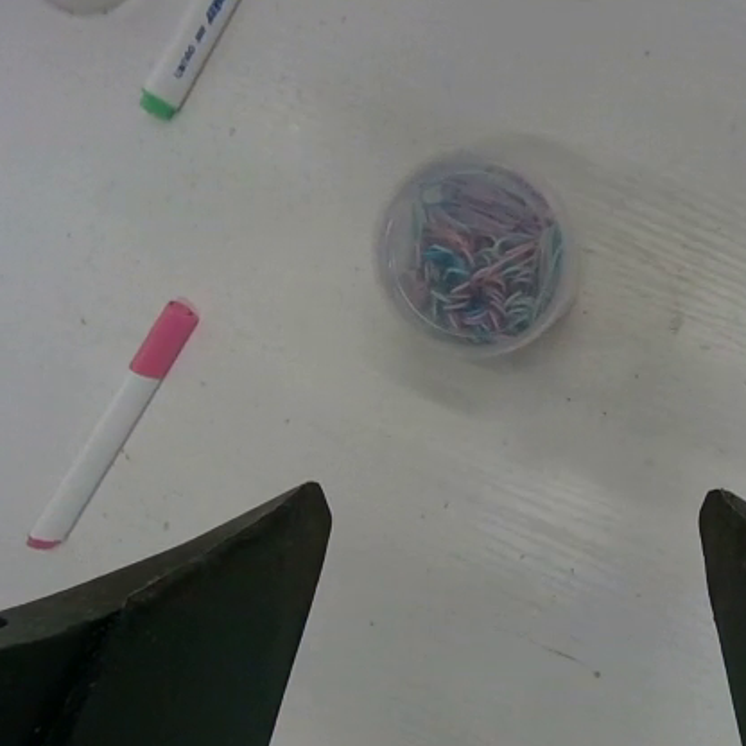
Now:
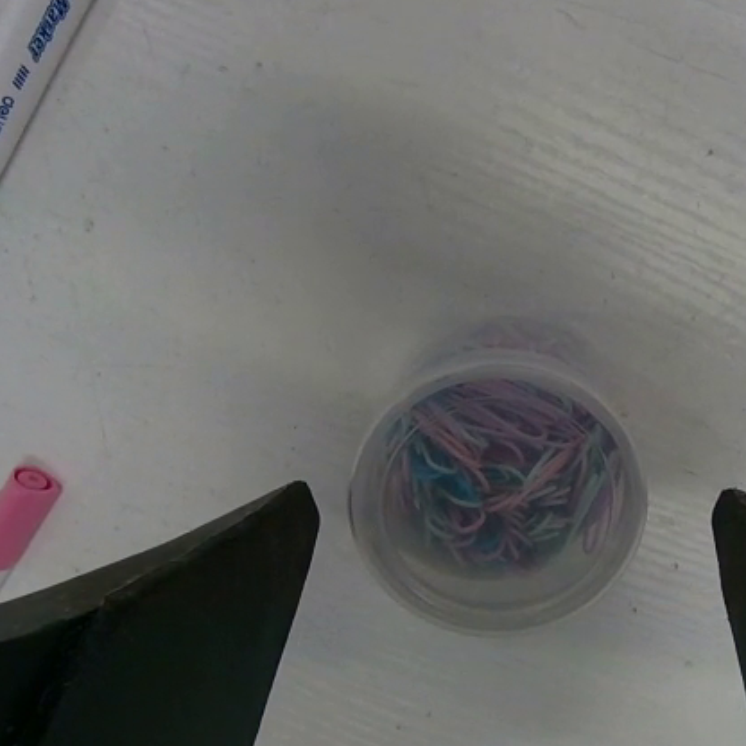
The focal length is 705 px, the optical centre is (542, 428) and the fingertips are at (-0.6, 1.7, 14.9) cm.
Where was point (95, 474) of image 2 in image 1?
[221, 308]
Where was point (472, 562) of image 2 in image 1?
[464, 325]
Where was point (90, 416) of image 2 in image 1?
[220, 266]
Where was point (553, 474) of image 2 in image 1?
[521, 256]
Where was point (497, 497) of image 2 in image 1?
[480, 269]
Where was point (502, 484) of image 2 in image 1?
[485, 265]
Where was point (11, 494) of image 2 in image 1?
[166, 321]
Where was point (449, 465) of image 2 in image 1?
[448, 246]
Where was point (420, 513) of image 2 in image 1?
[429, 285]
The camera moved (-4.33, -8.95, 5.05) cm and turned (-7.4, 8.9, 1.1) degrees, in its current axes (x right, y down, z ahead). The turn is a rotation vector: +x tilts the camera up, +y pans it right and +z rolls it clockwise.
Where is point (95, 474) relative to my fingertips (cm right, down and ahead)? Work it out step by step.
Match in image 1: (221, 308)
Lens distortion: small
Without the rotation = (221, 308) rotated by (7.4, -8.9, -1.1) degrees = (60, 204)
Parallax in y = 204 − 474 = -270 px
Pixels from centre = 204 − 428 = -224 px
Depth = (focal length × move down − pixels from centre × move ahead) ÷ parallax = (705 × (-8.95) − (-224) × 5.05) ÷ (-270) = (-6309.75 − (-1131.2)) ÷ (-270) = -5178.55 ÷ (-270) = 19.2 cm
Right of the camera = (x − centre x) × depth ÷ focal length = (95 − 542) × 19.2 ÷ 705 = -12.2 cm
Down from the camera = (y − centre y) × depth ÷ focal length = (474 − 428) × 19.2 ÷ 705 = 1.3 cm
Offset = (right, down, depth) − fingertips = (-12.2, 1.3, 19.2) − (-0.6, 1.7, 14.9) = (-11.6, -0.4, 4.3) cm
Would the fingertips close on that exact spot? no
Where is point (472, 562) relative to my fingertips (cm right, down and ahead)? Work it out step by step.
Match in image 1: (464, 325)
Lens distortion: small
Without the rotation = (464, 325) rotated by (7.4, -8.9, -1.1) degrees = (343, 227)
Parallax in y = 227 − 562 = -335 px
Pixels from centre = 227 − 428 = -201 px
Depth = (focal length × move down − pixels from centre × move ahead) ÷ parallax = (705 × (-8.95) − (-201) × 5.05) ÷ (-335) = (-6309.75 − (-1015.05)) ÷ (-335) = -5294.7 ÷ (-335) = 15.8 cm
Right of the camera = (x − centre x) × depth ÷ focal length = (472 − 542) × 15.8 ÷ 705 = -1.6 cm
Down from the camera = (y − centre y) × depth ÷ focal length = (562 − 428) × 15.8 ÷ 705 = 3.0 cm
Offset = (right, down, depth) − fingertips = (-1.6, 3.0, 15.8) − (-0.6, 1.7, 14.9) = (-1.0, 1.3, 0.9) cm
Would the fingertips close on that exact spot? maybe
